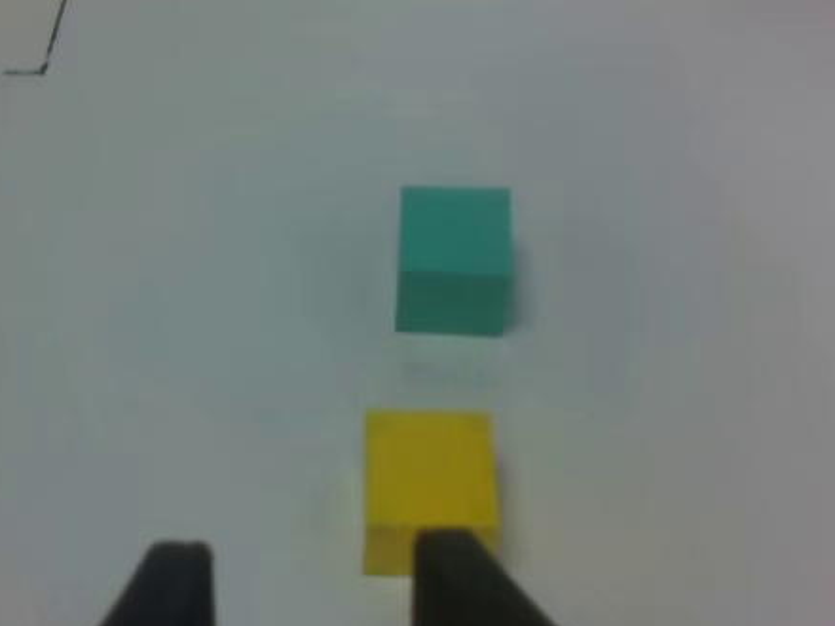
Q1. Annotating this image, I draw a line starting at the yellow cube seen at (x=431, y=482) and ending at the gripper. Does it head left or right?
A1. left

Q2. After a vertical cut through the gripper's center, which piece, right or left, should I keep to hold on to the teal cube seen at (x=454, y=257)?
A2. right

